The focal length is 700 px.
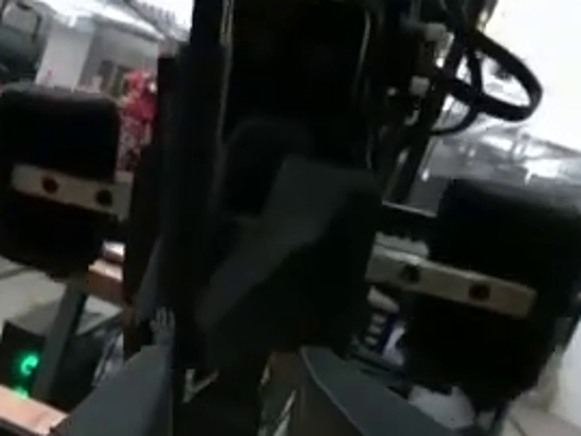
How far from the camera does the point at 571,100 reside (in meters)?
5.264

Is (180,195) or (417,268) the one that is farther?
(417,268)

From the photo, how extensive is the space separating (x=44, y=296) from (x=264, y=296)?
14.054 feet

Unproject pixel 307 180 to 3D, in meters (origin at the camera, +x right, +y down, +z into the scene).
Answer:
(0.004, -0.011, 0.208)

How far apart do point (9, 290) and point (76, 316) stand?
249.6 centimetres

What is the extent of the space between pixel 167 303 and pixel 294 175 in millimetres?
78

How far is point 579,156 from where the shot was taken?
523.5 cm

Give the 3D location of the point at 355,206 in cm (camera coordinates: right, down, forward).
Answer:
(1.7, -0.3, 20.1)

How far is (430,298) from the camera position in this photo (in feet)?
0.742

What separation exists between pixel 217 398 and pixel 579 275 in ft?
1.572

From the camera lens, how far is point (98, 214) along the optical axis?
231 millimetres

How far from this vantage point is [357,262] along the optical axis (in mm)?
204

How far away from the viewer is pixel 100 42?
5.286 m

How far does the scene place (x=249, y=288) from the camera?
16.6 centimetres

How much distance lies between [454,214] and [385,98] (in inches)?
1.81

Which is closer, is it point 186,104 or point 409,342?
point 186,104

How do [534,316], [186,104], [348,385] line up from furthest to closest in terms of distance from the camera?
[534,316], [186,104], [348,385]

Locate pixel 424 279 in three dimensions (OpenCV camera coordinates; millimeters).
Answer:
(38, 19, 216)

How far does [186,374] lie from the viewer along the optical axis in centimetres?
14.7

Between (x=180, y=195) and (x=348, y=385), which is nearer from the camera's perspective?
(x=348, y=385)

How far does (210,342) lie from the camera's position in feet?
0.485

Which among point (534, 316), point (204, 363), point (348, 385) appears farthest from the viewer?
point (534, 316)

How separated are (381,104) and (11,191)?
0.125 metres
